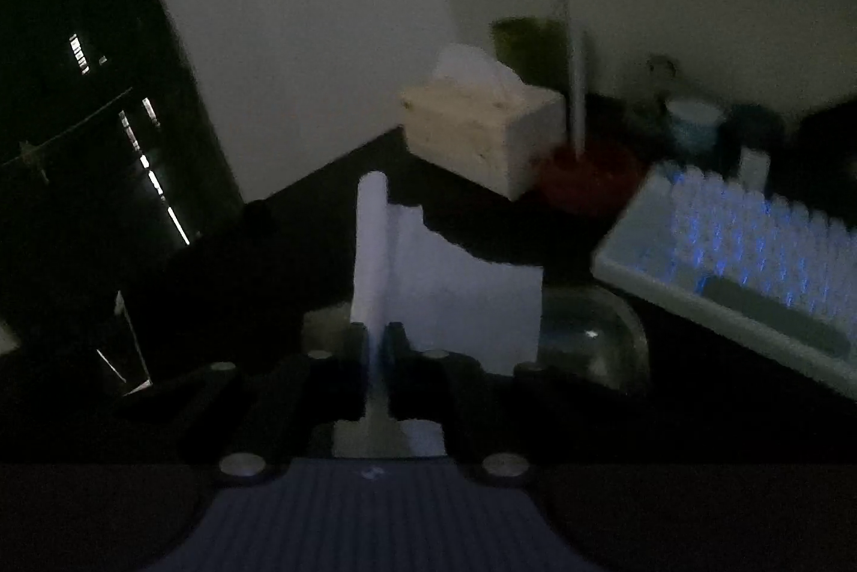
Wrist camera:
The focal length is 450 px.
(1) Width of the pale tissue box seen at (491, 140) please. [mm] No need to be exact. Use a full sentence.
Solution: The pale tissue box seen at (491, 140) is approximately 81mm in width.
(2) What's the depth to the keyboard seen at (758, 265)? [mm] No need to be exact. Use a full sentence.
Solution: The camera's distance to the keyboard seen at (758, 265) comes out to 214mm.
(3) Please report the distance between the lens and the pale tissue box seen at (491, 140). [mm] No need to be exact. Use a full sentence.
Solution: The camera's distance to the pale tissue box seen at (491, 140) comes out to 356mm.
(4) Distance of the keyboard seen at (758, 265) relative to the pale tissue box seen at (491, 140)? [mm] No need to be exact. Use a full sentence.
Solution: The pale tissue box seen at (491, 140) and the keyboard seen at (758, 265) are 231mm apart.
